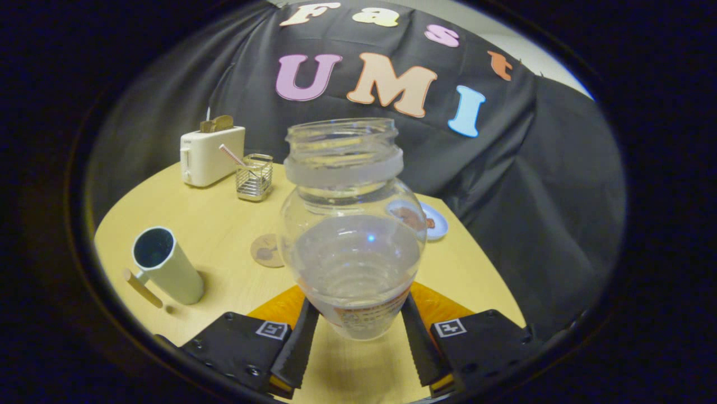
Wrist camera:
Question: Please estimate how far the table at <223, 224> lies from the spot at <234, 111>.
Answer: 838 millimetres.

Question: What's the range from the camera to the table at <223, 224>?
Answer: 288 millimetres.

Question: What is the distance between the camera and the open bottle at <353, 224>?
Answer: 66 millimetres.

